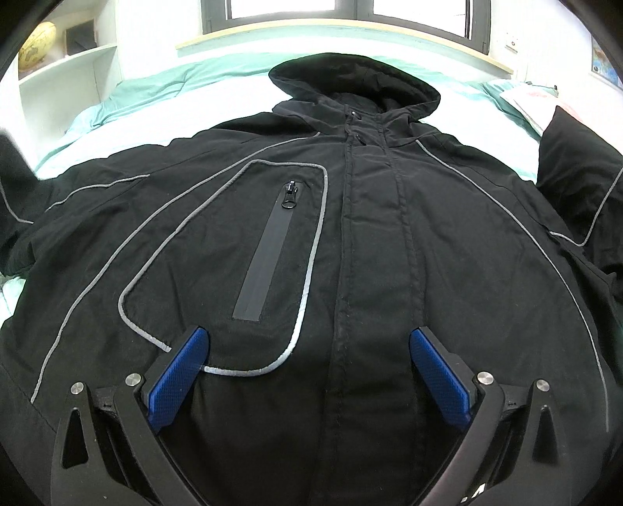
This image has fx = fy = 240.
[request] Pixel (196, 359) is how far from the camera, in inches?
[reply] 3.5
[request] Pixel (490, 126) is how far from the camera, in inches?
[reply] 13.9
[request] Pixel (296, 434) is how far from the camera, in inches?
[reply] 3.1
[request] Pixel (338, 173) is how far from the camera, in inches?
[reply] 7.6
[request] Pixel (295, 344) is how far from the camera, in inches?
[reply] 4.1
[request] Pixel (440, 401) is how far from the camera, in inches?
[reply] 2.7
